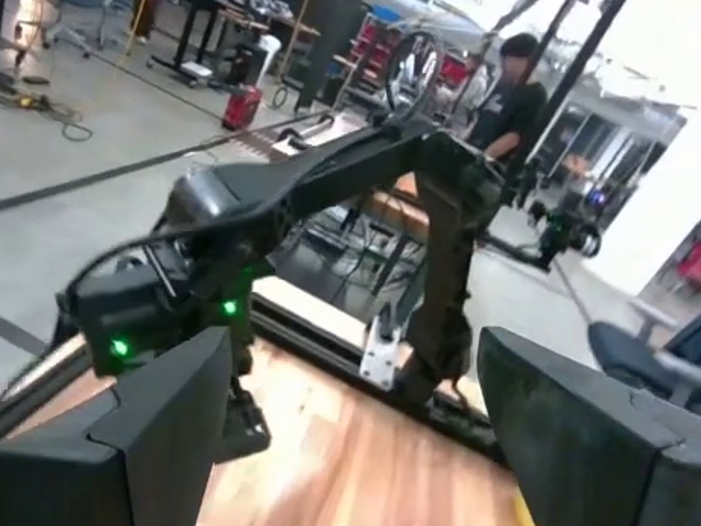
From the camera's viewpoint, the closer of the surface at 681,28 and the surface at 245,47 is the surface at 681,28.
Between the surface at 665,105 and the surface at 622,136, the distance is 1.3 ft.
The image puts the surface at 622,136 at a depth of 15.5 ft.
